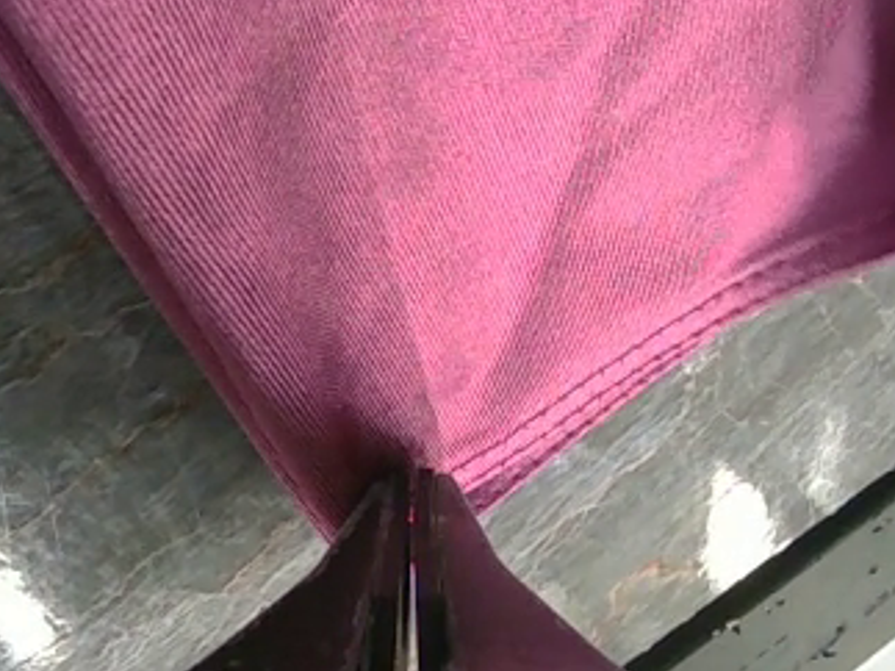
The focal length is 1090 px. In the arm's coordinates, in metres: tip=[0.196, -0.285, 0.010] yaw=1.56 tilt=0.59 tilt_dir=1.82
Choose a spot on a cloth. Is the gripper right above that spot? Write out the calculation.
Cloth: at (475, 42)
Where the gripper would land: (389, 478)
Offset right in the image ≈ 0.011 m
Offset up in the image ≈ 0.062 m
Image right, in the arm's axes = (cos(yaw), sin(yaw)) = (cos(1.56), sin(1.56)) = (0.011, 1.000)
Image up, in the arm's axes = (-sin(yaw), cos(yaw)) = (-1.000, 0.011)
Move = offset right * image right + offset up * image up = 0.011 * (0.011, 1.000) + 0.062 * (-1.000, 0.011) = (-0.062, 0.012) m
New position = tip + move = (0.196, -0.285) + (-0.062, 0.012) = (0.134, -0.273) m
Distance to move = sqrt((-0.062)^2 + 0.012^2) = 0.063 m
Lined up (within 0.02 m)? 0.063 >= 0.02, so no
